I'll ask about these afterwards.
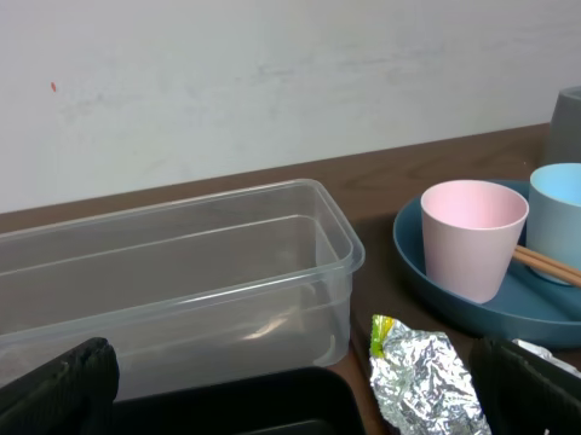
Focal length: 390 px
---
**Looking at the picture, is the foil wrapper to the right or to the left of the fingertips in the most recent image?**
right

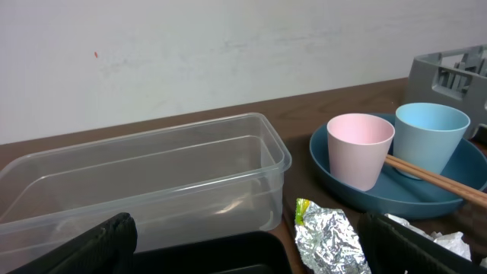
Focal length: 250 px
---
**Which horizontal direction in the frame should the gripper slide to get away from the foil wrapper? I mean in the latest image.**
left

